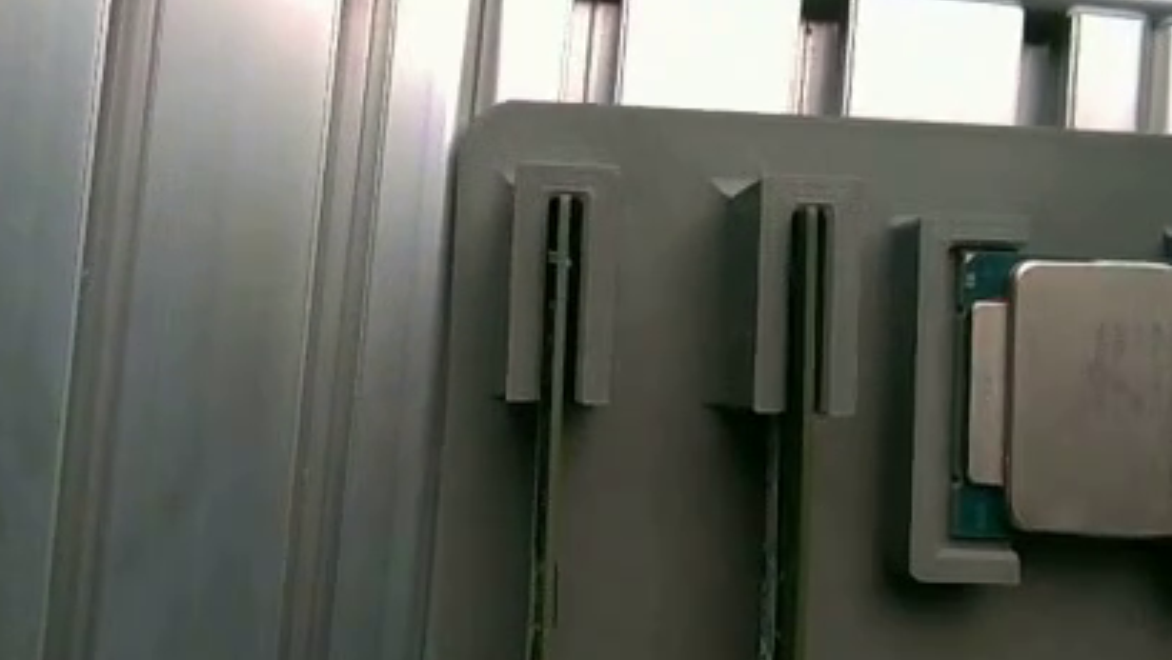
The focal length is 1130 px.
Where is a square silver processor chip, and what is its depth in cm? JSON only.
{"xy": [1124, 350], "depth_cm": 17.4}
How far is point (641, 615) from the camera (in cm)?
18.4
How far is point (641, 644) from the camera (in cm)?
18.4
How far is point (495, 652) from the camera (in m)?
0.185
